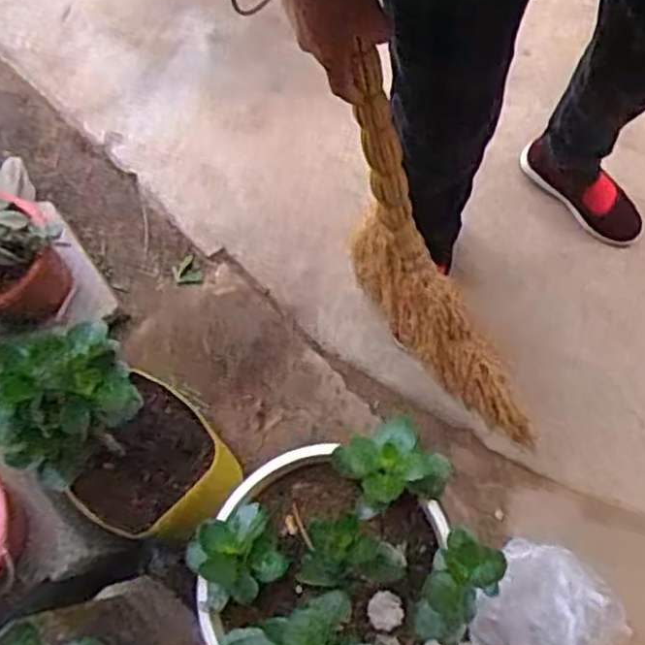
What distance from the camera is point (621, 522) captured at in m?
1.03

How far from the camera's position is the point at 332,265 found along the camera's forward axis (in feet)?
3.88

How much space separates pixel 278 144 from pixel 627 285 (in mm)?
644

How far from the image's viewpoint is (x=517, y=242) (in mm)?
1159

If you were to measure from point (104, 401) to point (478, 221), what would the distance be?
682 millimetres

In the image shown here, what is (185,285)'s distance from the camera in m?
1.19

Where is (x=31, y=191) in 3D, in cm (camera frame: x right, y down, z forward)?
(-45.9, -21.5, 121.2)

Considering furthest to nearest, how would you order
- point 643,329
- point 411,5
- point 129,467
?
point 643,329 > point 129,467 > point 411,5

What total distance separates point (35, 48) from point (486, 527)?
3.785 ft

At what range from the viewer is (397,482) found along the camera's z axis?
0.76 metres

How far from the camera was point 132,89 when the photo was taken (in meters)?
1.31

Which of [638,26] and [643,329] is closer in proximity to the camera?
[638,26]

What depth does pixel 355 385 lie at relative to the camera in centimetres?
111.7

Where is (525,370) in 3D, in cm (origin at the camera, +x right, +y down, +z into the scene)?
(31.7, 7.4, 110.1)

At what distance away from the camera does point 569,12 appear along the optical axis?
1252mm

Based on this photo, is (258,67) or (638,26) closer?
(638,26)

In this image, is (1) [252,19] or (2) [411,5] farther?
(1) [252,19]

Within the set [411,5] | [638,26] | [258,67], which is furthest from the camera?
[258,67]

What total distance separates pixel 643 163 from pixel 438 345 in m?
0.57

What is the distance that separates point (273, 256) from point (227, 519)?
50.3cm

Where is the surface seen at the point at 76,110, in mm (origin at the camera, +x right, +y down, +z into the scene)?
(-431, -382, 1317)

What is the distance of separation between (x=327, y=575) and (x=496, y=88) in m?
0.51

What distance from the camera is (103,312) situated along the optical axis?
117.2cm
